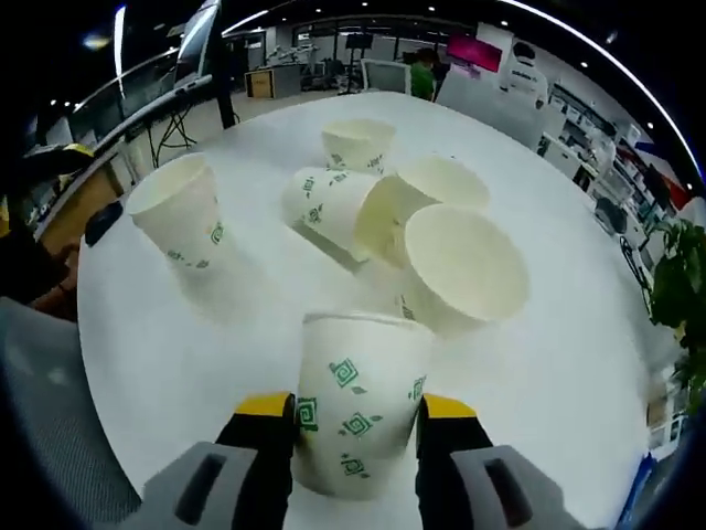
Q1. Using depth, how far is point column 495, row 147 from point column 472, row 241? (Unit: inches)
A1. 23.7 inches

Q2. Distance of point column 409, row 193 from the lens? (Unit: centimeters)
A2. 13.6 centimeters

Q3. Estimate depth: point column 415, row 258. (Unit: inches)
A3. 3.8 inches

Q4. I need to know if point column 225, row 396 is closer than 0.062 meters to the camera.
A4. no

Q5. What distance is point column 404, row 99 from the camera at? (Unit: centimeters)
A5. 67.5 centimeters

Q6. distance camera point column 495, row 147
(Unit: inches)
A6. 18.5 inches

